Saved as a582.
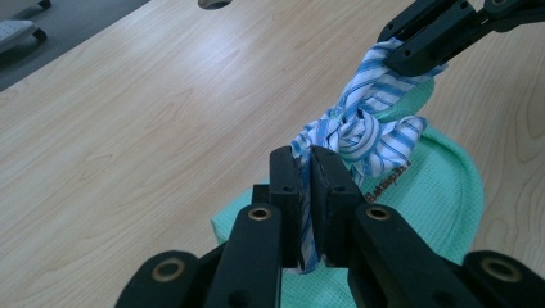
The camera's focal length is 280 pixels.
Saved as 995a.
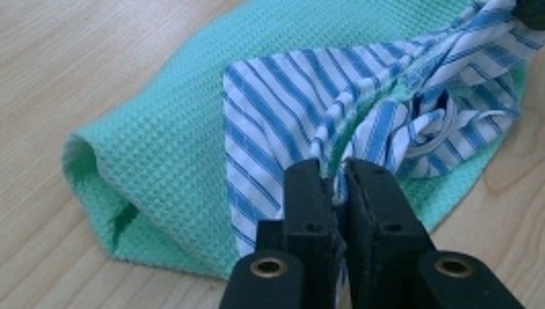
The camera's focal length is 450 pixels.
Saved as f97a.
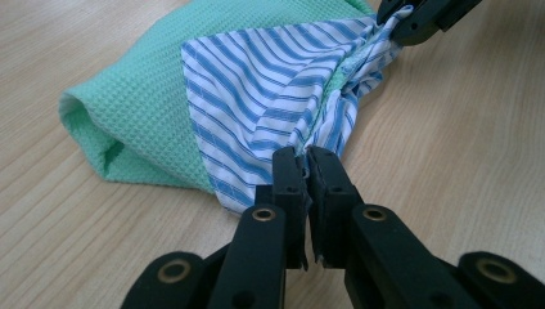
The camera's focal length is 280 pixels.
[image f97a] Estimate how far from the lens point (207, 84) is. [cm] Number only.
12

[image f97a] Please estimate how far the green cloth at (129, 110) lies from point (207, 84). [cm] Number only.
3

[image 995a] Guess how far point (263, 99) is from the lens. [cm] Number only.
15

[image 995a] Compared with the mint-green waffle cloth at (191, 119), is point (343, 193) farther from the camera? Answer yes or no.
No

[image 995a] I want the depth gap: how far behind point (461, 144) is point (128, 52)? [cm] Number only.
5

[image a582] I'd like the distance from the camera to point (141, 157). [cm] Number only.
25

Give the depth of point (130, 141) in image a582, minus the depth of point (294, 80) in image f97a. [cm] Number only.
11

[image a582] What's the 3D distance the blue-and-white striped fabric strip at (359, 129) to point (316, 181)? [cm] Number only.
5

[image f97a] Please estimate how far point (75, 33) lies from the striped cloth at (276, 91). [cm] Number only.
15

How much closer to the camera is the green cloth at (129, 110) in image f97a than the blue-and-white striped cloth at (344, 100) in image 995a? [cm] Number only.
5

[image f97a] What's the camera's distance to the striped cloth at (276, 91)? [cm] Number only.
15

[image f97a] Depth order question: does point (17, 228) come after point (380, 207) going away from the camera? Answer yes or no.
Yes

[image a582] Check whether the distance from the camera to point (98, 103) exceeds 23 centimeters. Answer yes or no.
Yes

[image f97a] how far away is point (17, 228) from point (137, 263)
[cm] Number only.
6

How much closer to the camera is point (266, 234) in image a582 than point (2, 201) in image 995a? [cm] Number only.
11

